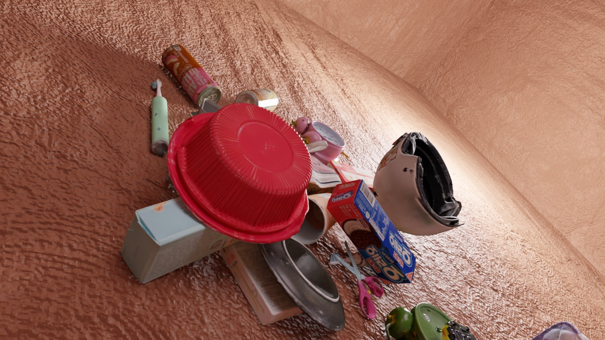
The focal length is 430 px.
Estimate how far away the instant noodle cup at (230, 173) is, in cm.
51.9
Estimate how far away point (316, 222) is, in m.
0.706
